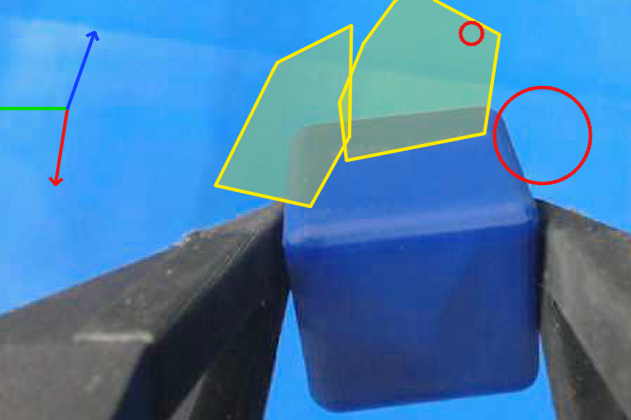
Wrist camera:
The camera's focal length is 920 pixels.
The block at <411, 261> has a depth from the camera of 5.2 inches.
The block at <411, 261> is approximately 1.4 inches in width.
